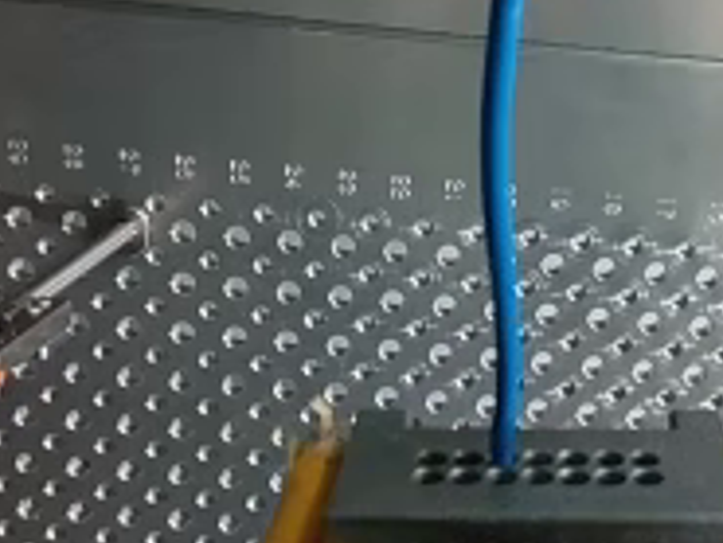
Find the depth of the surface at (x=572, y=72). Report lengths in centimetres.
42.2
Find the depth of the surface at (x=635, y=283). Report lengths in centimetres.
44.1
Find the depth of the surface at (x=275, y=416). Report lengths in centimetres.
47.3
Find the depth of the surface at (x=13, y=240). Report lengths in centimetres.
46.5
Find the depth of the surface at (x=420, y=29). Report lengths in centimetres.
42.5
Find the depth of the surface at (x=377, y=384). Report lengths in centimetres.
46.4
